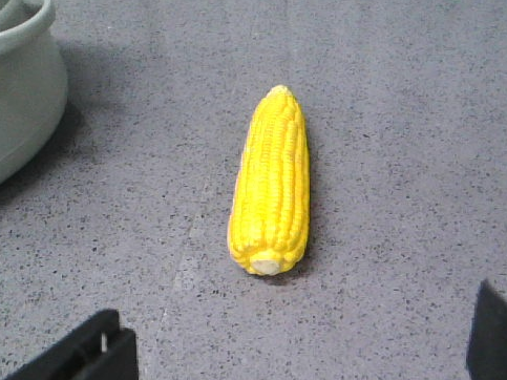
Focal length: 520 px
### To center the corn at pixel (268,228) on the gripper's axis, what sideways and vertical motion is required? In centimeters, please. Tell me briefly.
Go 1.7 cm left and 5.4 cm down.

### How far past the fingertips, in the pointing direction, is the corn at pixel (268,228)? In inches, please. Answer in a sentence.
The corn at pixel (268,228) lies ahead of the gripper tips, along the gripper axis, by 7.4 in.

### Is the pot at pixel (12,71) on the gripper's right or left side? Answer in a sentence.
The pot at pixel (12,71) is positioned to the gripper's left.

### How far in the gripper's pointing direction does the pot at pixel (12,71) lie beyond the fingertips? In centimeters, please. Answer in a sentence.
Along the gripper's pointing direction, the pot at pixel (12,71) lies ahead of the fingertips by 26.1 cm.

